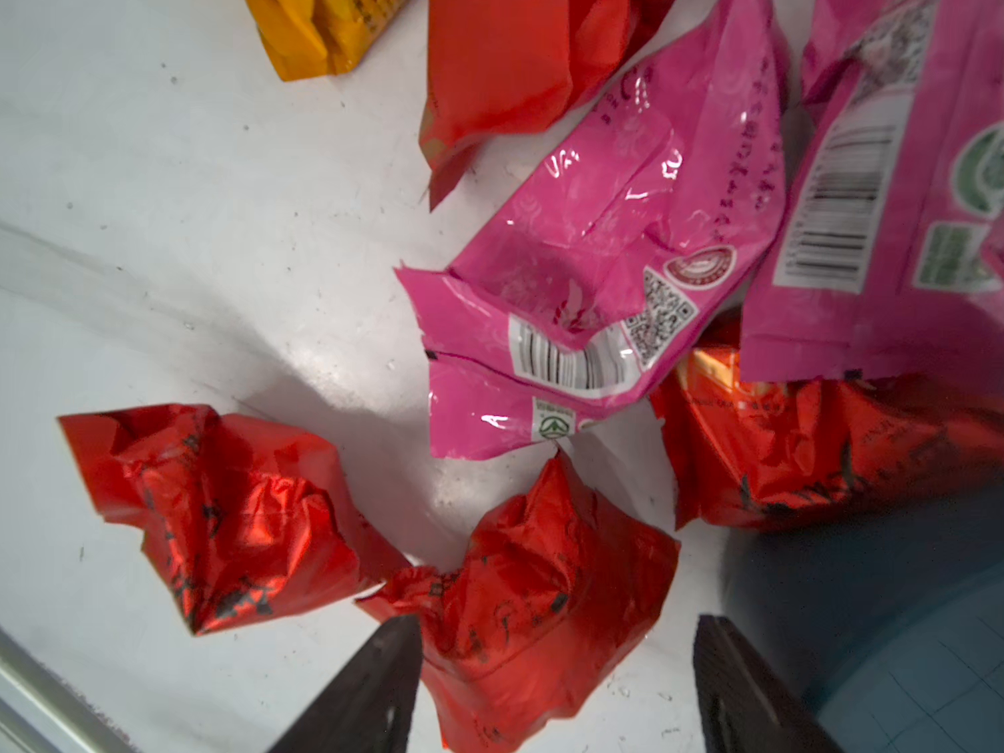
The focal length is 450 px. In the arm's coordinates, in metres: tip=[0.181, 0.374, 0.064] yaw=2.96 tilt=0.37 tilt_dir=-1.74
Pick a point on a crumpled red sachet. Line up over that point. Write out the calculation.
Crumpled red sachet: at (544, 575)
Going straight down, the gripper lands at: (564, 618)
Gap right in the image ≈ -0.005 m
Gap up in the image ≈ 0.007 m
Image right, in the arm's axes = (cos(yaw), sin(yaw)) = (cos(2.96), sin(2.96)) = (-0.984, 0.181)
Image up, in the arm's axes = (-sin(yaw), cos(yaw)) = (-0.181, -0.984)
Move = gap right × image right + gap up × image up = -0.005 × (-0.984, 0.181) + 0.007 × (-0.181, -0.984) = (0.004, -0.008) m
Target = tip + move = (0.181, 0.374) + (0.004, -0.008) = (0.185, 0.366) m
Distance to move = √(0.004² + (-0.008)²) = 0.009 m
Lined up before moving (within 0.02 m)? 0.009 < 0.02, so yes
